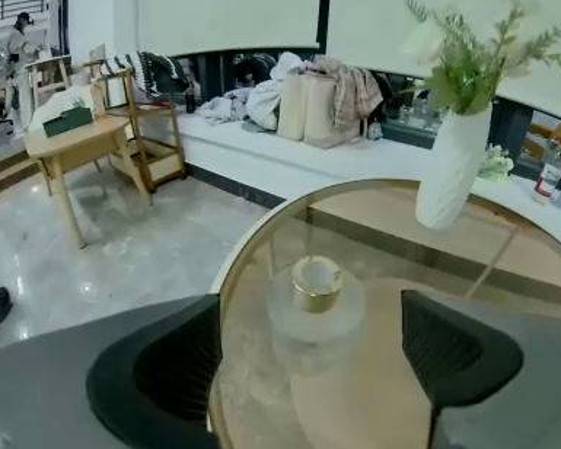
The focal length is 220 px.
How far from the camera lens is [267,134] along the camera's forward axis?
0.896 meters

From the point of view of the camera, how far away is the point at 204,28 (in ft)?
3.277

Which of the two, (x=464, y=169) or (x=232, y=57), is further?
(x=232, y=57)

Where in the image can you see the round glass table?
(541, 260)

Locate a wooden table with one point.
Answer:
(91, 149)

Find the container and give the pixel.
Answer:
[318,303]

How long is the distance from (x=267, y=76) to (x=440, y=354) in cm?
190.0

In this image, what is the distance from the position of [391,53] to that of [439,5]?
259mm

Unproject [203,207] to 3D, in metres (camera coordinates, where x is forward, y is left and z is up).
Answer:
(1.200, 0.422, 0.085)

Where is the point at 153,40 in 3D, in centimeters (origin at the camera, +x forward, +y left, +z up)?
(130.0, 107.4, 137.8)

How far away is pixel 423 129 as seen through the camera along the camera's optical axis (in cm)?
81.3

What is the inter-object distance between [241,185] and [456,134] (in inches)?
43.08

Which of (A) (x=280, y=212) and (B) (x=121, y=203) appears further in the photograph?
(B) (x=121, y=203)

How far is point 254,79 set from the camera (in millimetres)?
1577

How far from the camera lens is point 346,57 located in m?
0.713

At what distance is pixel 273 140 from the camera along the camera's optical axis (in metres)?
0.890

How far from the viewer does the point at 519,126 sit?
47.1 cm

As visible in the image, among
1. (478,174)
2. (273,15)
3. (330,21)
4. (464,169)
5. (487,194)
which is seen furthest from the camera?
(273,15)

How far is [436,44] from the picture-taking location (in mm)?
132

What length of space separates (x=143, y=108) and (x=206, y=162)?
1.634 feet
